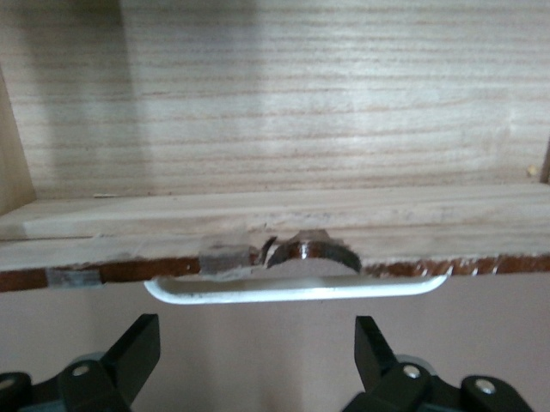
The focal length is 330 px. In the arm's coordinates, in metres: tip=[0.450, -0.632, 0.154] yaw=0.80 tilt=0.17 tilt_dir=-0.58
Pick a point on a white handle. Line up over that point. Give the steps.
White handle: pixel (296, 291)
Where the gripper would land: (258, 290)
Gap right in the picture ≈ 0.021 m
Gap up in the picture ≈ 0.015 m
Picture right, in the arm's axes = (cos(yaw), sin(yaw)) = (cos(0.80), sin(0.80)) = (0.697, 0.717)
Picture up, in the arm's axes = (-sin(yaw), cos(yaw)) = (-0.717, 0.697)
Move = gap right · picture right + gap up · picture up = 0.021 · (0.697, 0.717) + 0.015 · (-0.717, 0.697) = (0.004, 0.026) m
Goal = tip + move = (0.450, -0.632) + (0.004, 0.026) = (0.454, -0.606) m
Length of the move = √(0.004² + 0.026²) = 0.026 m
Already lined up (within 0.02 m)? 0.026 ≥ 0.02, so no
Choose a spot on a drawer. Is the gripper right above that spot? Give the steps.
Drawer: pixel (300, 103)
Where the gripper would land: (258, 290)
Gap right in the picture ≈ 0.026 m
Gap up in the picture ≈ 0.112 m
Picture right, in the arm's axes = (cos(yaw), sin(yaw)) = (cos(0.80), sin(0.80)) = (0.697, 0.717)
Picture up, in the arm's axes = (-sin(yaw), cos(yaw)) = (-0.717, 0.697)
Move = gap right · picture right + gap up · picture up = 0.026 · (0.697, 0.717) + 0.112 · (-0.717, 0.697) = (-0.062, 0.097) m
Goal = tip + move = (0.450, -0.632) + (-0.062, 0.097) = (0.388, -0.535) m
Length of the move = √((-0.062)² + 0.097²) = 0.115 m
Lined up (within 0.02 m)? 0.115 ≥ 0.02, so no
